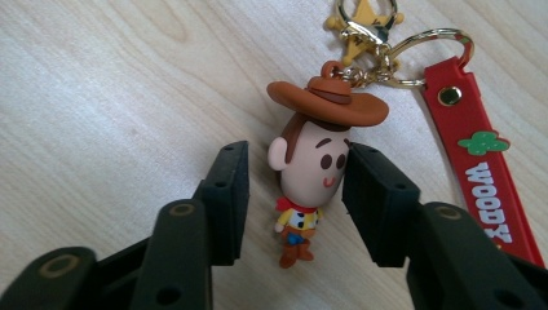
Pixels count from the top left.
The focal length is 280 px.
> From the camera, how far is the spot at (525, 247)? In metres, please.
It's about 0.107 m away.
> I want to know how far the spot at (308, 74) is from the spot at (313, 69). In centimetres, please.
Approximately 0.3 cm.
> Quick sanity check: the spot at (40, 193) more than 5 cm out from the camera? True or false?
True
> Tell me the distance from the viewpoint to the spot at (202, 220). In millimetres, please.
Close to 66 mm.
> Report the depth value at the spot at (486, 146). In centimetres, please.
It's about 10.7 cm away.
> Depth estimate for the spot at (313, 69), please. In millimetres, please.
Maybe 112 mm.
